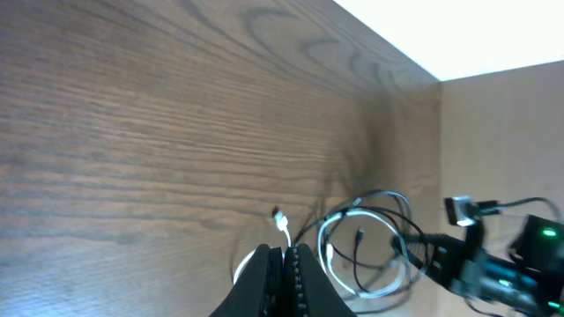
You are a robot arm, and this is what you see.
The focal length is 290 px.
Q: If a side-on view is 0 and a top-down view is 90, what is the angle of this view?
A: 44 degrees
